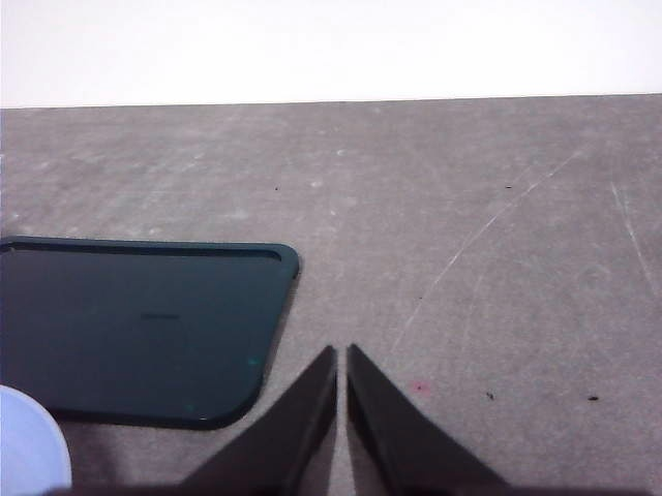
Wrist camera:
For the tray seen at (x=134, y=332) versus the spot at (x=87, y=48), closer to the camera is the tray seen at (x=134, y=332).
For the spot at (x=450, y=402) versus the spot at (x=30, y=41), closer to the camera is the spot at (x=450, y=402).
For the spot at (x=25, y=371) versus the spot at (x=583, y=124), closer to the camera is the spot at (x=25, y=371).
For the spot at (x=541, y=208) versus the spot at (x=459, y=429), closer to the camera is the spot at (x=459, y=429).
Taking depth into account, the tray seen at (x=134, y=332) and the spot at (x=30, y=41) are 25.6 inches apart.
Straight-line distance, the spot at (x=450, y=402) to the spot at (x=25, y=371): 9.7 inches.
